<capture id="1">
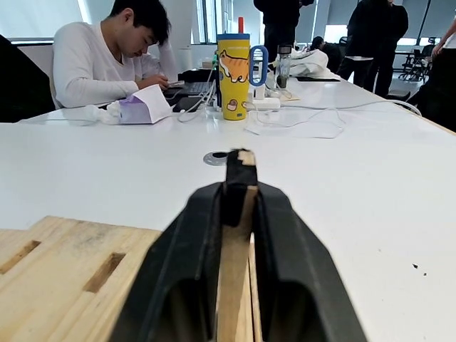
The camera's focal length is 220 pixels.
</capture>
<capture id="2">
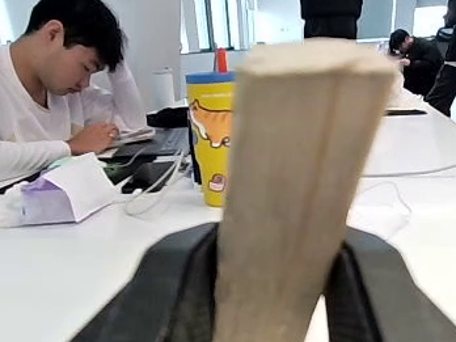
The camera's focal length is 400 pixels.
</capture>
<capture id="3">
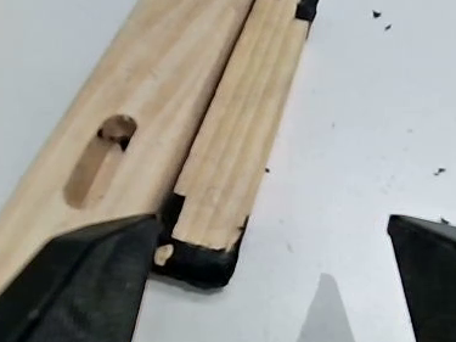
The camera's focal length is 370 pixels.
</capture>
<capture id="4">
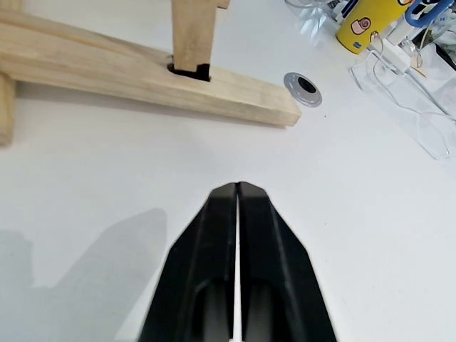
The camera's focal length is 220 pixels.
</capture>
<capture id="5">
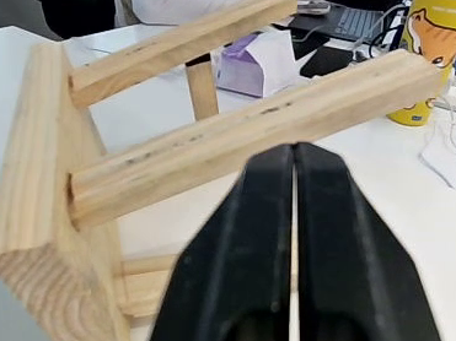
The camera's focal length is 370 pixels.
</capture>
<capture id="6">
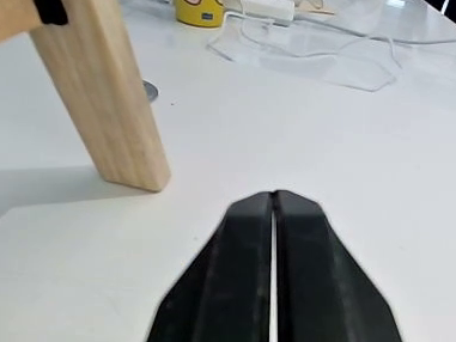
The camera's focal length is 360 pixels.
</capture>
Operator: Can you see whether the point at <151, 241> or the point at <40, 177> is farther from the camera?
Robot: The point at <40, 177> sits farther back.
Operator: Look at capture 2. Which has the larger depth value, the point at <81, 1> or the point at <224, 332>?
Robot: The point at <81, 1> sits farther back.
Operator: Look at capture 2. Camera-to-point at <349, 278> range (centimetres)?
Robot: That's 6.7 cm.
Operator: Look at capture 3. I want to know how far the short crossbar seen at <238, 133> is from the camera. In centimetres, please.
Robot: The short crossbar seen at <238, 133> sits about 12.7 cm away.
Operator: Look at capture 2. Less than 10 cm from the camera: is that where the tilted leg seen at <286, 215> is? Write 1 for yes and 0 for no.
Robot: 1
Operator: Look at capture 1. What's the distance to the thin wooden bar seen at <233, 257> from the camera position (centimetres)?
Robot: Its depth is about 9.5 cm.
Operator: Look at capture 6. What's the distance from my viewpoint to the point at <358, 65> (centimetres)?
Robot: Maybe 48.0 cm.
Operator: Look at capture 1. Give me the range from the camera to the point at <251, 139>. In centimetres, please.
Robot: I'd say 40.7 cm.
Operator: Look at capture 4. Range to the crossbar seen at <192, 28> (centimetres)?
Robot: Its depth is about 14.0 cm.
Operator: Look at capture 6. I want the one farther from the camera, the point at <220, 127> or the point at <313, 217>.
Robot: The point at <220, 127> is the farther one.
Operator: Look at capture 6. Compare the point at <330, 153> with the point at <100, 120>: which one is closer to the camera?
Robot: That would be the point at <100, 120>.
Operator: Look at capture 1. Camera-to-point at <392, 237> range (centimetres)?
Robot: It's roughly 20.3 cm from the lens.
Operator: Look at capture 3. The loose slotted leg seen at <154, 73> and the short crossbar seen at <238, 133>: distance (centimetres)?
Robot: ~3.4 cm
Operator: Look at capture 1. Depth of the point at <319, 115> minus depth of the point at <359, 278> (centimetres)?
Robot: The gap is 35.2 cm.
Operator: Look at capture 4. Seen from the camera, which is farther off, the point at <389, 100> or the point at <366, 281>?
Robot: The point at <389, 100>, I'd say.
